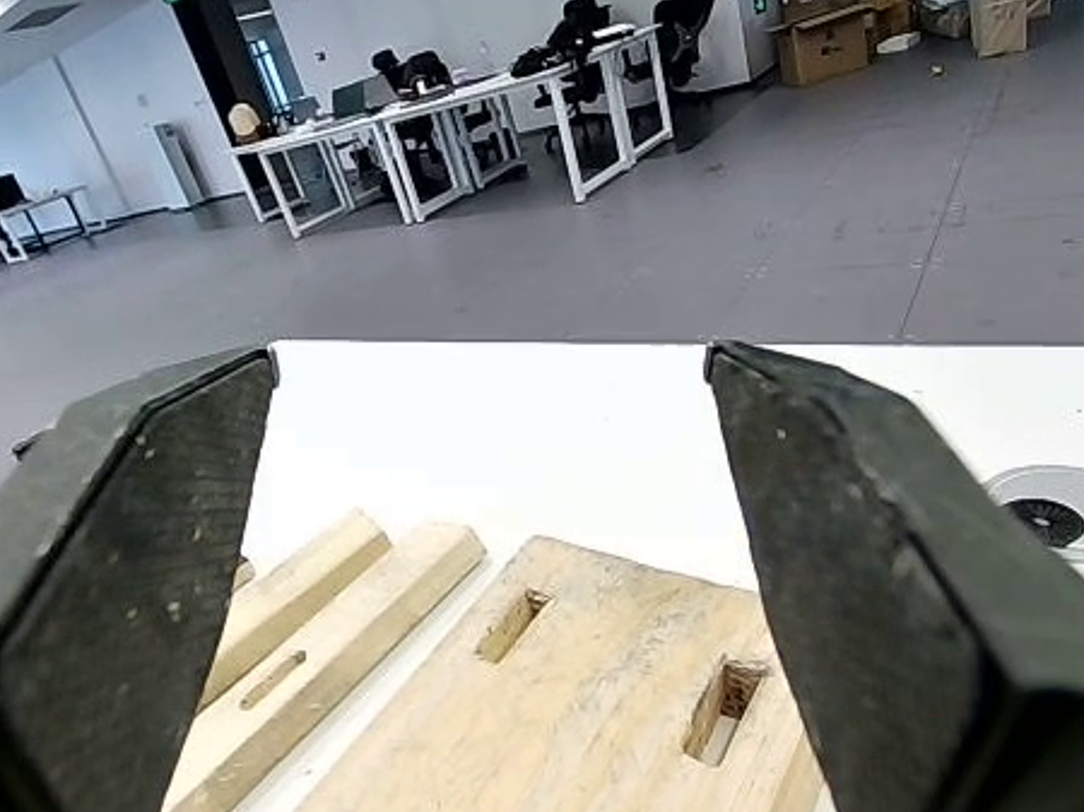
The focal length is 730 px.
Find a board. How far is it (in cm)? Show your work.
Position in the image: (271, 709)
Edges: (272, 651), (331, 711)
Apparent span = sqrt((331 - 272)^2 + (711 - 651)^2) = 84 px
Physical span ≈ 3.7 cm
Depth = focal length * physical span / apparent span = 730 * 3.7 / 84 = 32.2 cm
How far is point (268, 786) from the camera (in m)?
0.289
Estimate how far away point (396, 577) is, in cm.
35.8
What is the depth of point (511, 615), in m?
0.304
